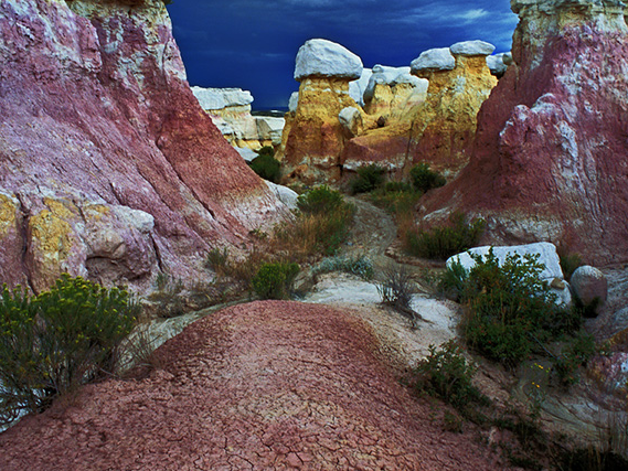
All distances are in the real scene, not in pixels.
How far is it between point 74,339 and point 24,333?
0.29 m

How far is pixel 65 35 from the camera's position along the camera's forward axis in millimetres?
6836

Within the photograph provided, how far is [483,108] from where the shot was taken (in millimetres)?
9187

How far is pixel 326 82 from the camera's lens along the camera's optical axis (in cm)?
1591

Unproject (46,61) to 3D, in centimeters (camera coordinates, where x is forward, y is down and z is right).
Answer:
(651, -235, -360)

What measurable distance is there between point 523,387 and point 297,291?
2.83 metres

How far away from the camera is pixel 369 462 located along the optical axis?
248cm

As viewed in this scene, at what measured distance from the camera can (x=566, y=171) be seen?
25.3 feet

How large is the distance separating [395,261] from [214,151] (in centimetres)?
370

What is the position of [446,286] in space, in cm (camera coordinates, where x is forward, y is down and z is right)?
(609, 62, 162)

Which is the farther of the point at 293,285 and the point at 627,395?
the point at 293,285

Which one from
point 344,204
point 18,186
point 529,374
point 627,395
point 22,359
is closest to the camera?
point 22,359

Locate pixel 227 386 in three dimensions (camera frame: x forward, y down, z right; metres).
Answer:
(3.09, 0.96, -0.55)

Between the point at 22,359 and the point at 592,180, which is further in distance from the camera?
the point at 592,180

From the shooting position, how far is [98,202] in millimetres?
6040

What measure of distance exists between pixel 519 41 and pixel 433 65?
18.8 ft

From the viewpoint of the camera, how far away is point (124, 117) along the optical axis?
770 cm

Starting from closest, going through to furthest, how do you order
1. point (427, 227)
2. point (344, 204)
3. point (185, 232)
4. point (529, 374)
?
point (529, 374) < point (185, 232) < point (427, 227) < point (344, 204)

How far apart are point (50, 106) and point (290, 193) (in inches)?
201

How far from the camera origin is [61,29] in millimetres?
6765

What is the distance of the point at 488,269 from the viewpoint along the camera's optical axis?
5683 mm

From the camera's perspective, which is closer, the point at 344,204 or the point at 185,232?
the point at 185,232

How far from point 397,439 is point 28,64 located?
6397mm
